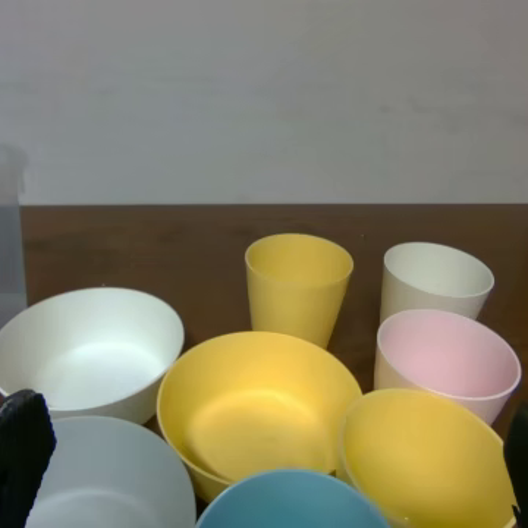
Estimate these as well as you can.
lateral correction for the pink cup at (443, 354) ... right
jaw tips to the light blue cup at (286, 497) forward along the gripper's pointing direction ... 0.064 m
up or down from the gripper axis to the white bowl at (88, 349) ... down
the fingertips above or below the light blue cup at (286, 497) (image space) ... above
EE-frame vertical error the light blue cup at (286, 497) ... down 0.097 m
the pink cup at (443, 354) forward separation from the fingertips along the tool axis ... 0.184 m
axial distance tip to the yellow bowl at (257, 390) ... 0.195 m
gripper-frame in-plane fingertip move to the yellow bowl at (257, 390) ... left 0.011 m; down 0.150 m
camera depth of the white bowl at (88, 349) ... 0.356 m
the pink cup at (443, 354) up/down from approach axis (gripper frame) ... down 0.110 m
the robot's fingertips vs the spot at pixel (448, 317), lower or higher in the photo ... lower
